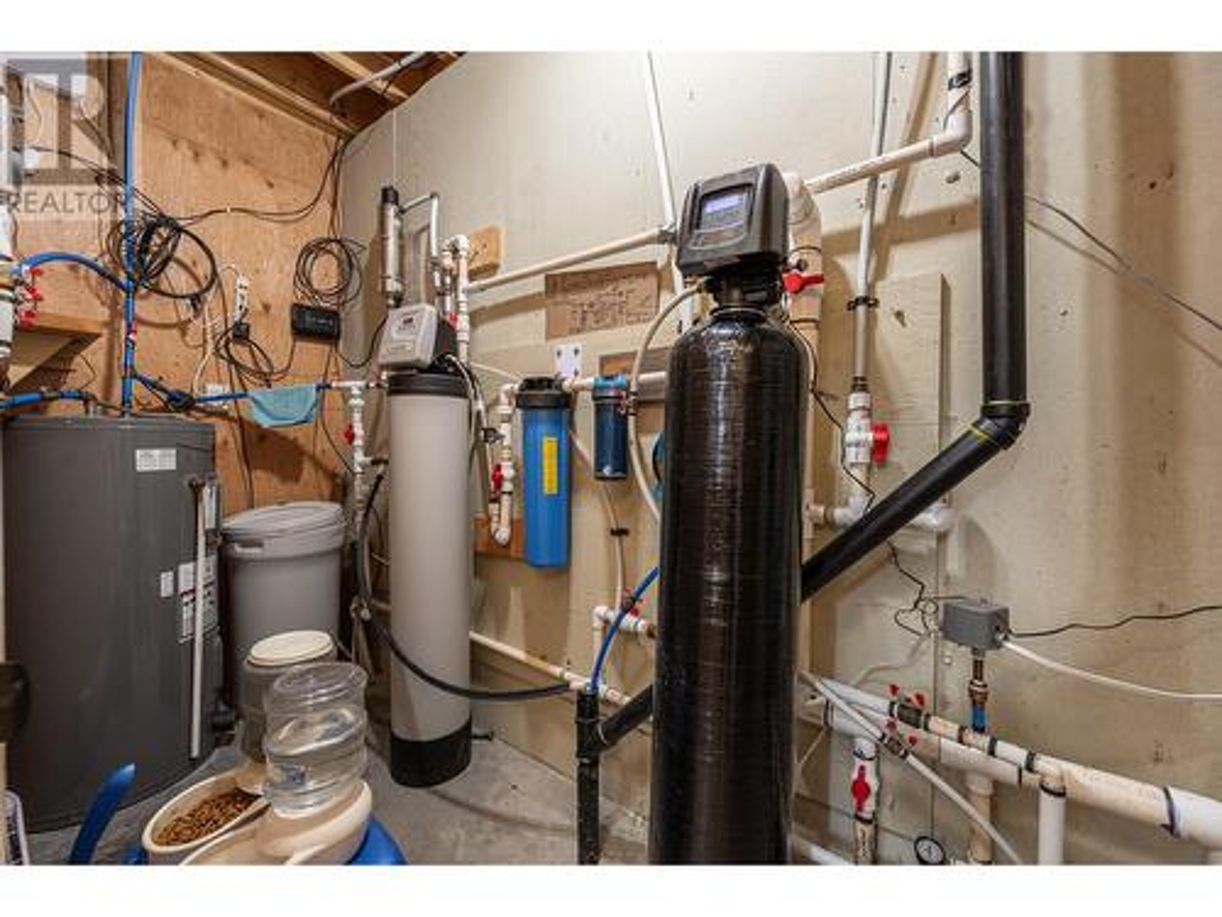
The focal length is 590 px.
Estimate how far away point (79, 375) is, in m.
1.996
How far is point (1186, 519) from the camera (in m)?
1.070
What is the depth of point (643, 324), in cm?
164.9
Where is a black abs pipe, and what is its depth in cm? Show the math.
Location: (993, 333)
Edge pixels: (807, 597), (1017, 55)
Size in pixels = √((1017 - 807)² + (597 - 55)²) = 581 px
True size ≈ 105.5 cm
Depth = focal length × true size / size in pixels = 590 × 105.5 / 581 = 107.1 cm
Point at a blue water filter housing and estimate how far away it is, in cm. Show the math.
Location: (546, 470)
Edge pixels: (543, 377), (548, 566)
Size in pixels = √((548 - 543)² + (566 - 377)²) = 189 px
True size ≈ 54.0 cm
Depth = focal length × true size / size in pixels = 590 × 54.0 / 189 = 168.6 cm
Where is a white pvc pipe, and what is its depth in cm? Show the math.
Location: (871, 221)
Edge pixels: (856, 377), (883, 52)
Size in pixels = √((883 - 856)² + (377 - 52)²) = 326 px
True size ≈ 70.9 cm
Depth = focal length × true size / size in pixels = 590 × 70.9 / 326 = 128.3 cm
